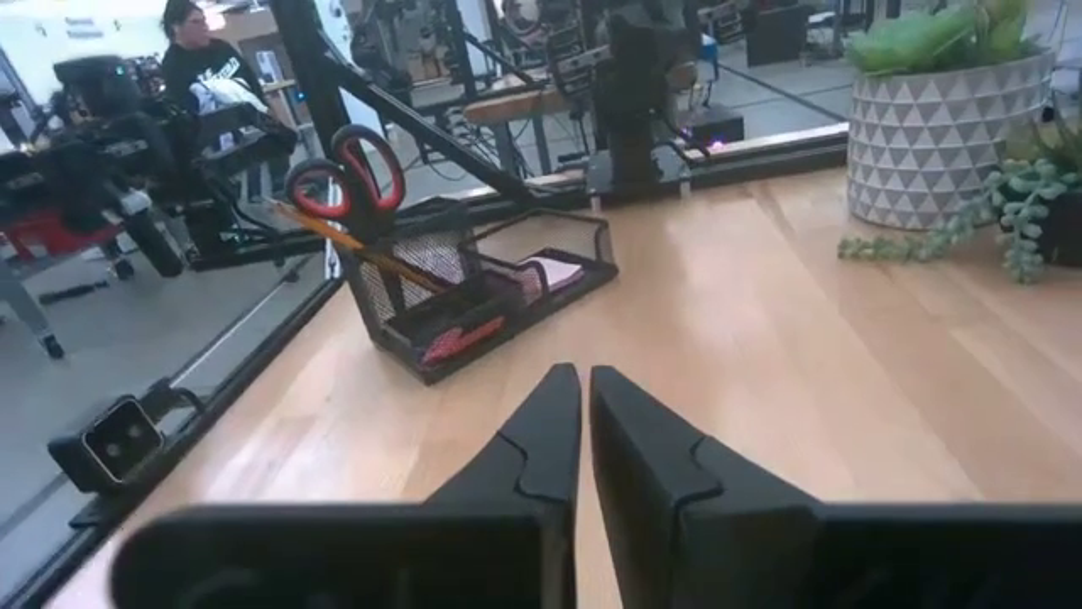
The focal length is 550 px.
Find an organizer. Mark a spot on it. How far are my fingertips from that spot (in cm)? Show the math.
Where the fingertips would meet: at (592, 396), depth: about 10.9 cm
Organizer: at (509, 273), depth: about 45.5 cm
Ahead = object depth - fingertip depth = 45.5 - 10.9 = 34.6 cm
Right of the fingertips: about -3.5 cm
Down from the fingertips: about -4.3 cm
Total distance = sqrt(ahead^2 + right^2 + down^2) = sqrt(34.6^2 + (-3.5)^2 + (-4.3)^2) = 35.0 cm
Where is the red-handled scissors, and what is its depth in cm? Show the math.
Position in the image: (347, 170)
Edges: (340, 129), (348, 214)
Span in pixels = sqrt((348 - 340)^2 + (214 - 129)^2) = 85 px
True span: about 5.7 cm
Depth = focal length * true span / span in pixels = 550 * 5.7 / 85 = 36.9 cm
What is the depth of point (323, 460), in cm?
35.2
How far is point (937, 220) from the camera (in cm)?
44.7
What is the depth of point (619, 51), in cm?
47.7
